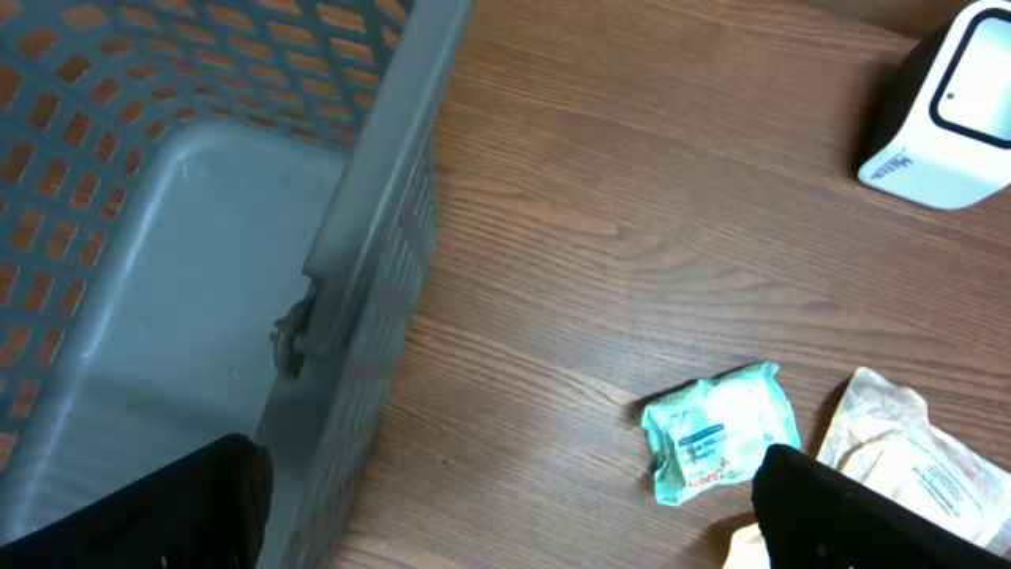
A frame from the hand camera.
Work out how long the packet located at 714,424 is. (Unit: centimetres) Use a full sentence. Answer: The true length of the packet located at 714,424, not its pixel size, is 10.6 cm.
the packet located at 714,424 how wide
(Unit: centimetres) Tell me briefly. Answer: For the packet located at 714,424, the width is 7.5 cm.
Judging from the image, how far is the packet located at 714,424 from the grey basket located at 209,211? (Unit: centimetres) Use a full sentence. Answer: The distance from the packet located at 714,424 to the grey basket located at 209,211 is 41.2 cm.
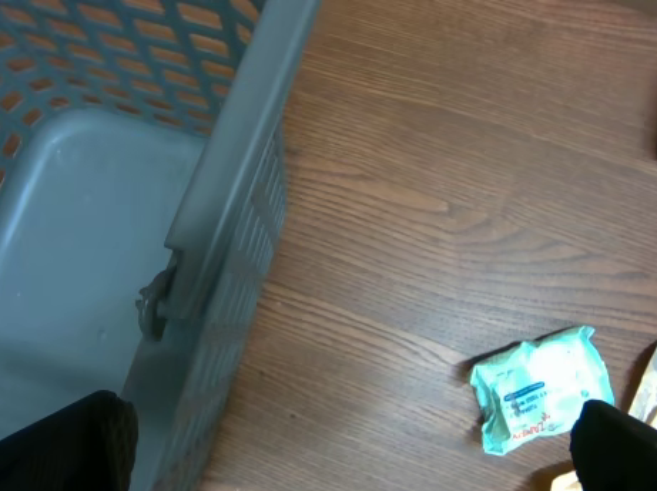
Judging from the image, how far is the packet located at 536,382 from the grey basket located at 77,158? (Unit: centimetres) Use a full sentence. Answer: The distance from the packet located at 536,382 to the grey basket located at 77,158 is 42.9 cm.
